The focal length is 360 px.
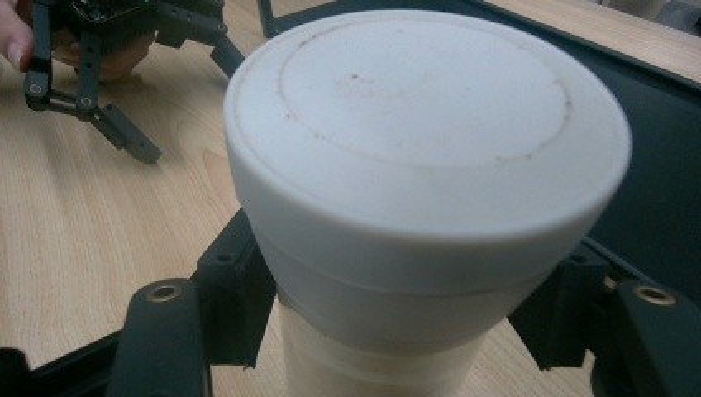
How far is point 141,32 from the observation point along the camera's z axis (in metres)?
0.22

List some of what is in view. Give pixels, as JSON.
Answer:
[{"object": "white lid", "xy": [425, 106]}]
